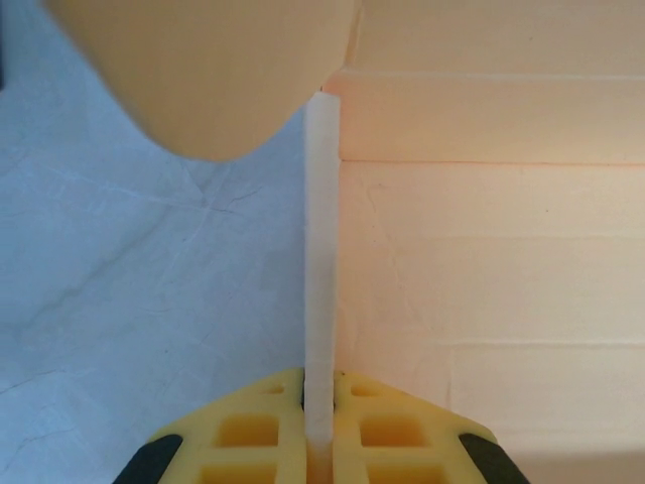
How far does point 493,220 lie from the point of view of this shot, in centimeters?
Around 10.3 cm
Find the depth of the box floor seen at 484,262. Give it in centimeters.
Around 10.3 cm
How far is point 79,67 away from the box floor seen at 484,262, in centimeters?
Around 12.3 cm
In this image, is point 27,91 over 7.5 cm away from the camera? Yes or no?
Yes
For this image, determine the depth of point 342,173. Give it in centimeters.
Around 10.7 cm
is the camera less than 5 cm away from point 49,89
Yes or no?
No
